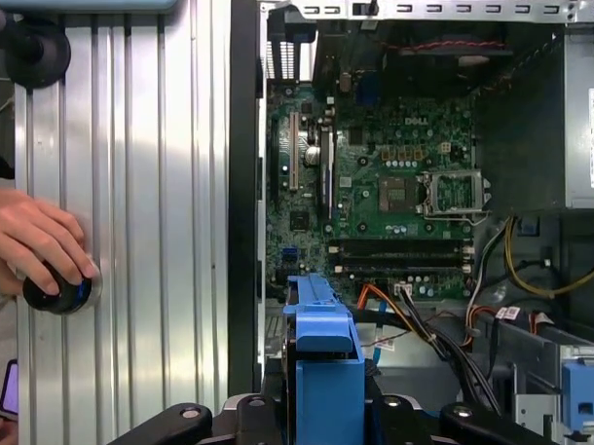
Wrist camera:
Can you tell me whether the black knob at (60, 295) or the blue bracket at (325, 365) is closer to the camera? Answer in a sentence. The blue bracket is closer.
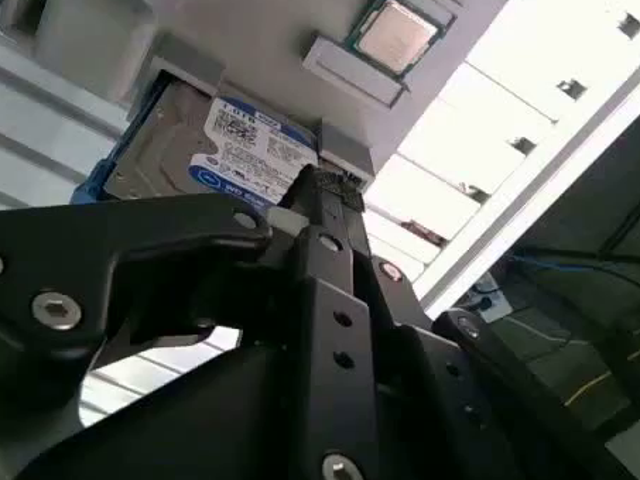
Can you tell me whether the disk at (215, 153) or the spot at pixel (295, 455) is closer to the camera? Answer in a sentence. The spot at pixel (295, 455) is closer.
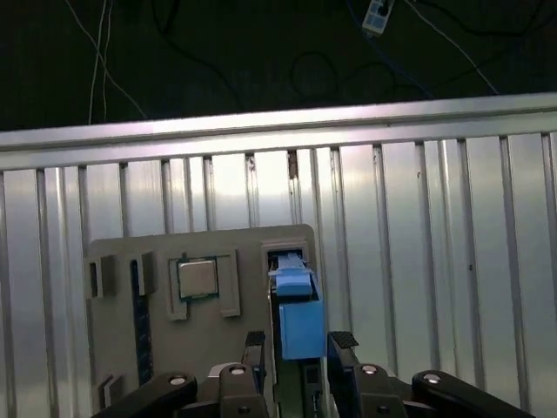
Can you tell me whether the spot at pixel (190, 23) or the spot at pixel (21, 374) is closer to the camera? Answer in a sentence. The spot at pixel (21, 374) is closer.
